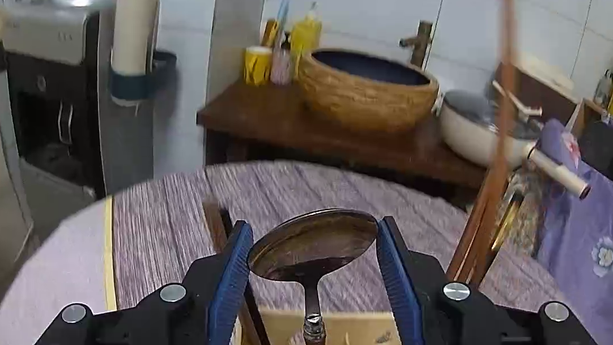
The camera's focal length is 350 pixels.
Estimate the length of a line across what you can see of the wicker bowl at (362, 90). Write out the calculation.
Physical size ≈ 34.6 cm
Opposite edges: (298, 76), (431, 109)
Apparent size = √((431 - 298)² + (109 - 76)²) = 137 px
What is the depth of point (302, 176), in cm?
62.6
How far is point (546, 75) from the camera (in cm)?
88.5
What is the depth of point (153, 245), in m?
0.399
